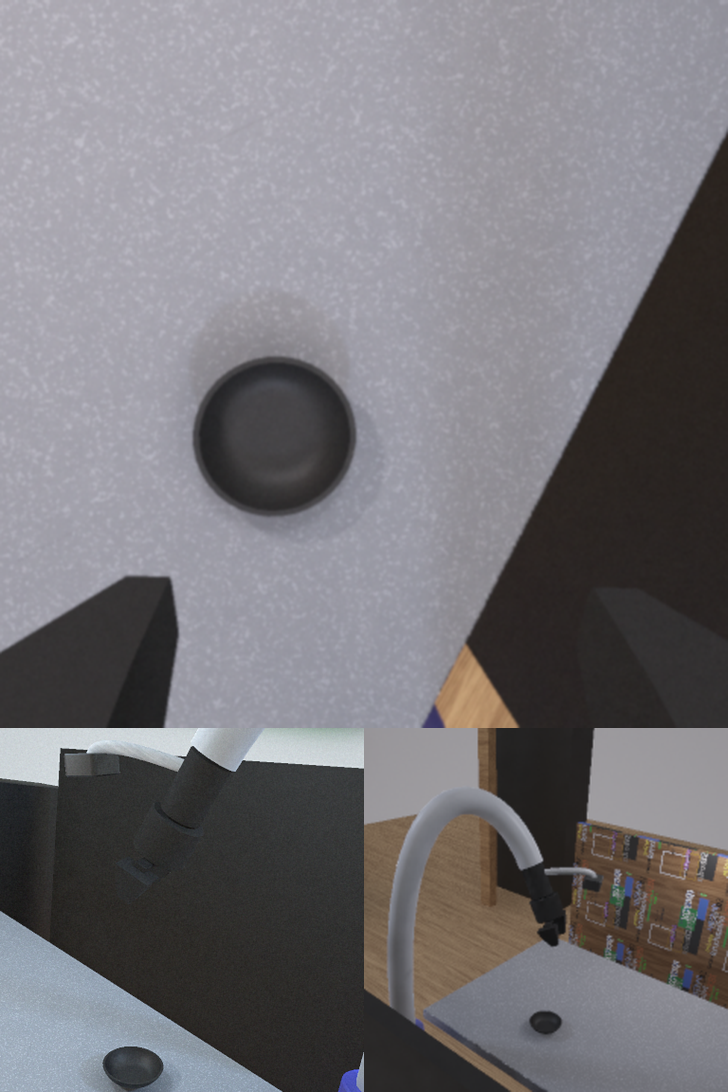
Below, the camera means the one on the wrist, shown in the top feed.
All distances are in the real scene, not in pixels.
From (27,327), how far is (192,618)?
17.2 centimetres

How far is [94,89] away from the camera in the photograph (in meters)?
0.343

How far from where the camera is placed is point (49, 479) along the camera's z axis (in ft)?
1.184

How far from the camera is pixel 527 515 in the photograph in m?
0.408

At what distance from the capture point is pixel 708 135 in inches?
15.77

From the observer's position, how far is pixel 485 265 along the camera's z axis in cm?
38.7

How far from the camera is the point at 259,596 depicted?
38.7 centimetres

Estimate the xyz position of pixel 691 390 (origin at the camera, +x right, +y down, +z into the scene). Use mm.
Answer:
(401, 33, 929)

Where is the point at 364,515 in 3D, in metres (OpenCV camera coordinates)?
(0.000, 0.081, 0.392)

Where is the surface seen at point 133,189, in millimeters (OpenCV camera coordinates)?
(-112, -85, 352)

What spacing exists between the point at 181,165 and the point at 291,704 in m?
0.289

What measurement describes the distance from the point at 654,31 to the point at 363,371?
231 mm

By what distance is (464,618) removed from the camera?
0.409 meters

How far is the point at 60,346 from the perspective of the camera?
1.162 ft

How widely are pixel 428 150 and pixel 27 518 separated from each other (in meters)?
0.274

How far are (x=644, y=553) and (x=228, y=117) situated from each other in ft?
2.401

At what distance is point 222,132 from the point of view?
356 mm
